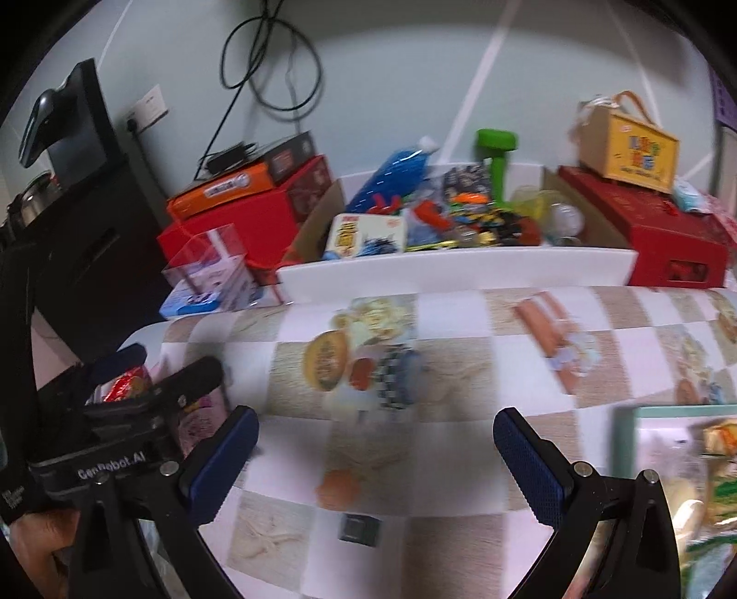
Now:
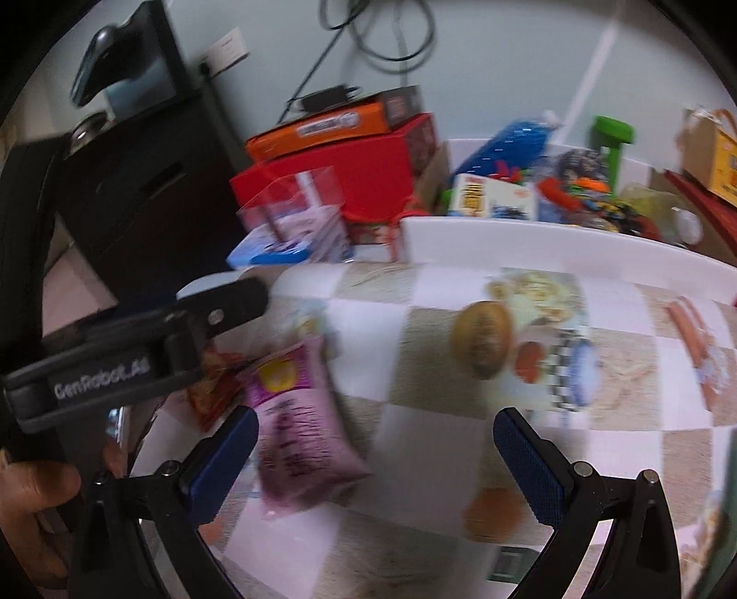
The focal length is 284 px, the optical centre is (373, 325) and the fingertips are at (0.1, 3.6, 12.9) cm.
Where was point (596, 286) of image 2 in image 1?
[435, 301]
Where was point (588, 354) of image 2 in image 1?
[414, 362]
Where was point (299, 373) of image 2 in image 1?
[204, 397]
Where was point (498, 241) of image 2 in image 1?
[353, 276]
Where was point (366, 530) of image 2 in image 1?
[255, 504]
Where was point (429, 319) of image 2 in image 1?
[290, 350]
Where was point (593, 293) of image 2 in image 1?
[428, 309]
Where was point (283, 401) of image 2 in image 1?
[193, 416]
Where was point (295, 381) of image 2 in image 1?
[201, 402]
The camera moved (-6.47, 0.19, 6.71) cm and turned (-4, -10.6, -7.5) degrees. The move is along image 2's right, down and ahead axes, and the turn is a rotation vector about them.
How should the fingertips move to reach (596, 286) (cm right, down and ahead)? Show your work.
In image 1: (435, 301)
Lens distortion: too large to triangulate
Estimated depth ≈ 16.1 cm
Right of the camera ≈ 16.6 cm
Down from the camera ≈ -2.9 cm
From the fingertips = (right, down, depth) - fingertips = (16.6, -2.9, 16.1) - (0.1, 3.6, 12.9) = (16.5, -6.5, 3.2) cm
Between the fingers? no
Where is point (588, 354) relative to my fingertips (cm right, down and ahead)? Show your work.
In image 1: (414, 362)
Lens distortion: too large to triangulate
Estimated depth ≈ 13.7 cm
Right of the camera ≈ 13.2 cm
Down from the camera ≈ 1.8 cm
From the fingertips = (right, down, depth) - fingertips = (13.2, 1.8, 13.7) - (0.1, 3.6, 12.9) = (13.1, -1.8, 0.8) cm
Between the fingers? no
